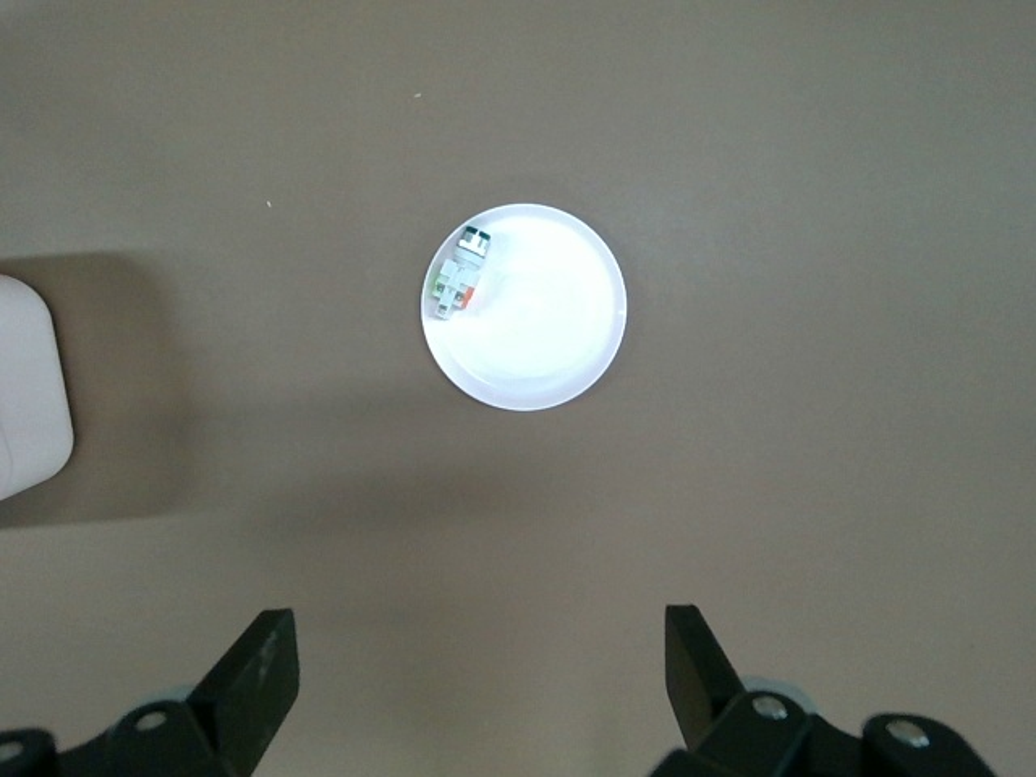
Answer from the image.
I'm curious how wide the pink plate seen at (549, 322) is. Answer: About 18.4 cm.
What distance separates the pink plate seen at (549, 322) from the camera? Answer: About 57.9 cm.
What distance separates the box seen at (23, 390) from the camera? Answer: About 53.2 cm.
